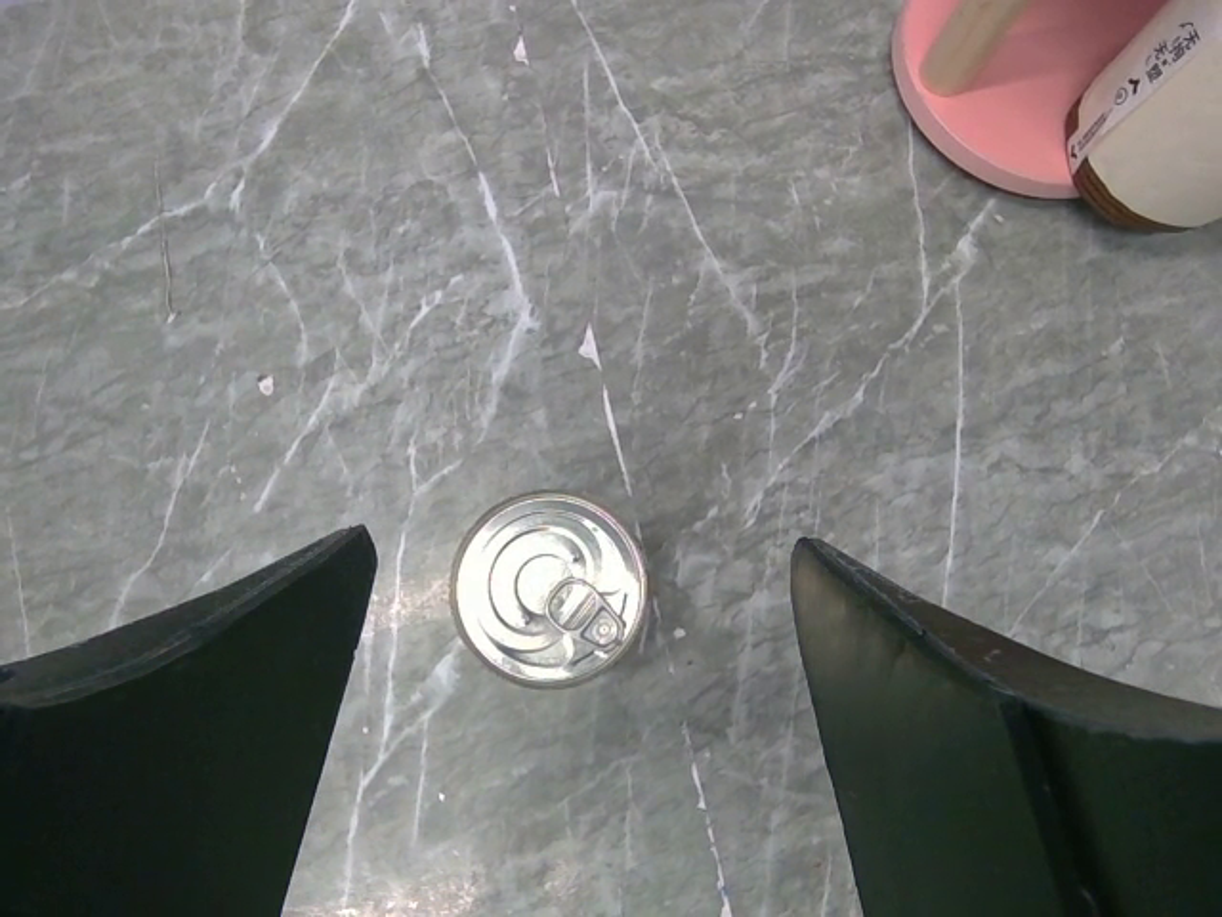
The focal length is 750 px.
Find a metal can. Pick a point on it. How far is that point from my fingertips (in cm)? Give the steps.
Where the fingertips would meet: at (578, 552), depth ≈ 14.9 cm
Metal can: at (548, 583), depth ≈ 28.4 cm
Ahead = object depth - fingertip depth = 28.4 - 14.9 = 13.5 cm
Right of the fingertips ≈ -1.7 cm
Down from the fingertips ≈ 2.8 cm
Distance = sqrt(ahead^2 + right^2 + down^2) = sqrt(13.5^2 + (-1.7)^2 + 2.8^2) = 13.9 cm
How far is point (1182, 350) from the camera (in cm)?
43.5
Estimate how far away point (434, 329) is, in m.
0.415
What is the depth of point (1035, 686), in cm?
7.5
